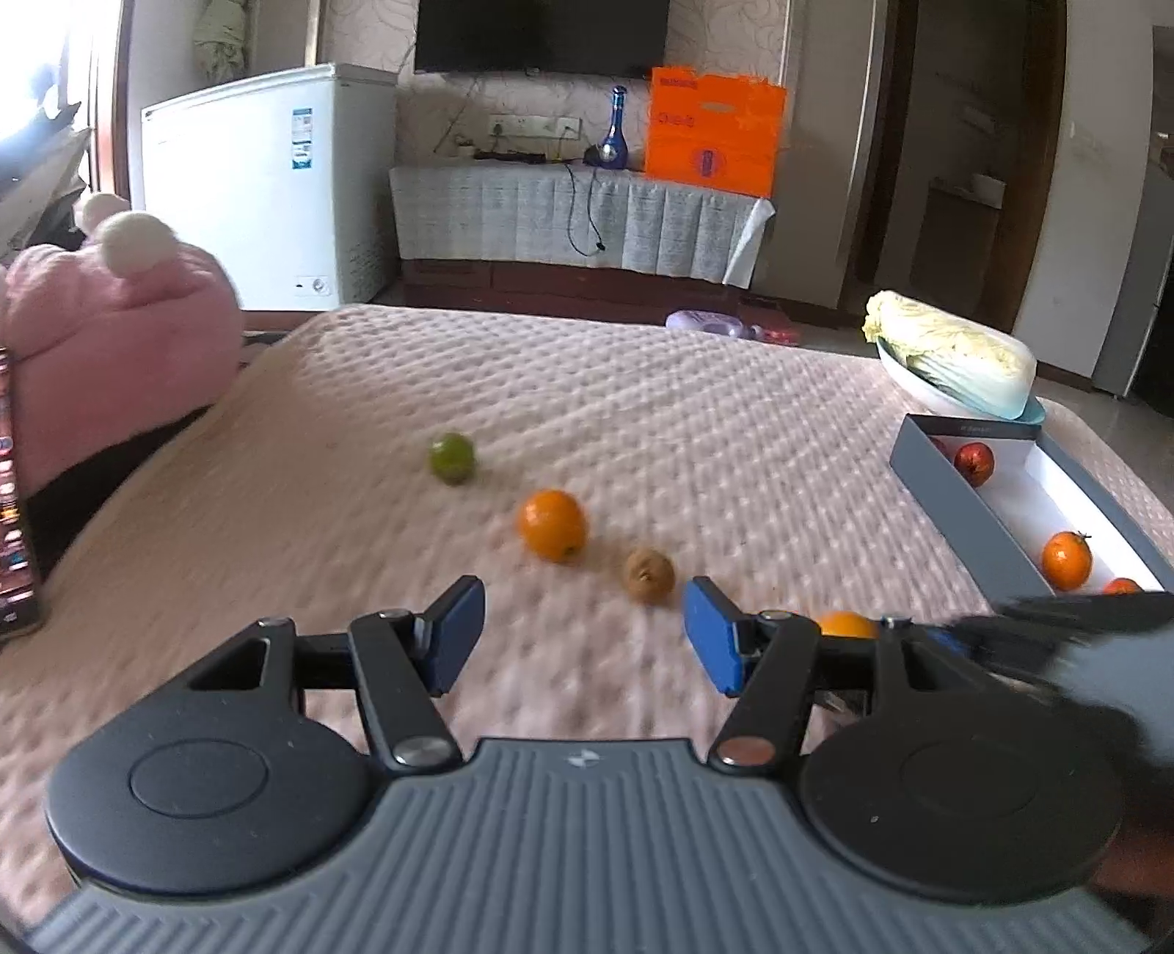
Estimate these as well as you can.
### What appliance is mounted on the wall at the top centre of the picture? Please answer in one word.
Television

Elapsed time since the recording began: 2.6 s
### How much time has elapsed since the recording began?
2.6 seconds

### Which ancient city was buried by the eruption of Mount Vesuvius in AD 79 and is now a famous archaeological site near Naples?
The ancient city was Pompeii.

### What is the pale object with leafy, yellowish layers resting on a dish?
A Chinese cabbage

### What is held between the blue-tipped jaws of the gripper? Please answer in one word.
Nothing

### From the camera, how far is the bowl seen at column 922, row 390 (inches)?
The depth is 16.5 inches.

